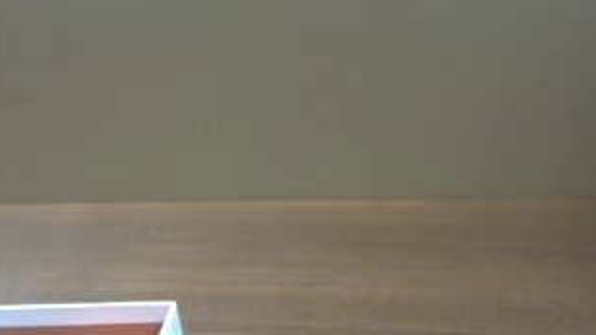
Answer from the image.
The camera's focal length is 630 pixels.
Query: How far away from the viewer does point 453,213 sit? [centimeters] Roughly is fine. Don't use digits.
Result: Fifty-nine centimetres.
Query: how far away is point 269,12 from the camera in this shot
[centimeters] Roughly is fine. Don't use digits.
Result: Fifty-nine centimetres.
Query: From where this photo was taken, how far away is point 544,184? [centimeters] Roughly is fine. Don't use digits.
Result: Sixty-one centimetres.
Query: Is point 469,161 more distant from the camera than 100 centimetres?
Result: Nope.
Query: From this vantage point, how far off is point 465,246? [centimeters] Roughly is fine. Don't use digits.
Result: Fifty-three centimetres.
